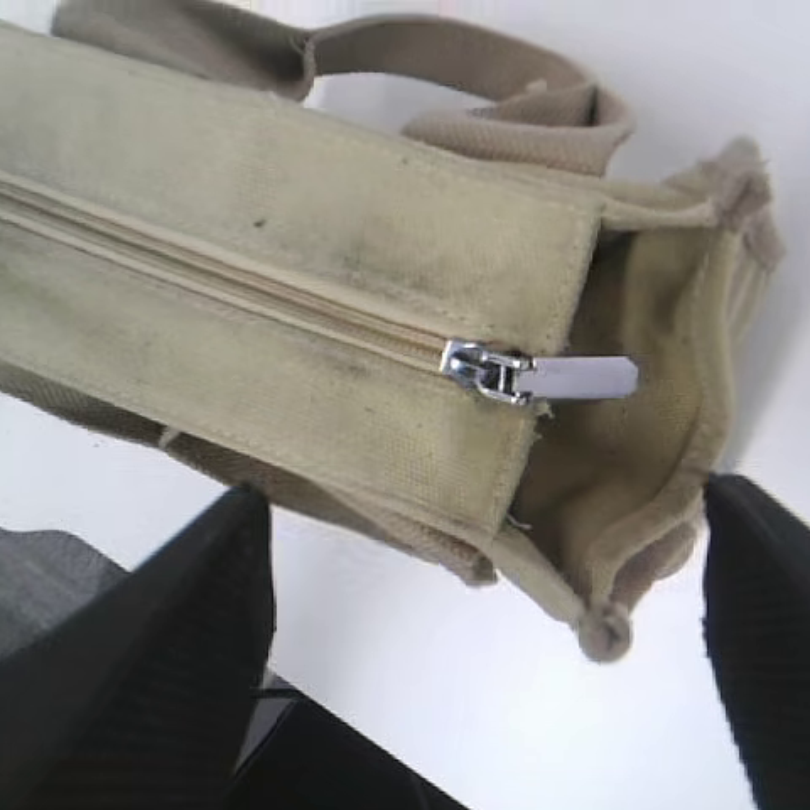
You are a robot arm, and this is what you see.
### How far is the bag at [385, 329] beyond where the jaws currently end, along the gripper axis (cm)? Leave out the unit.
8.1

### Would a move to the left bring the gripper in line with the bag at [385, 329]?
yep

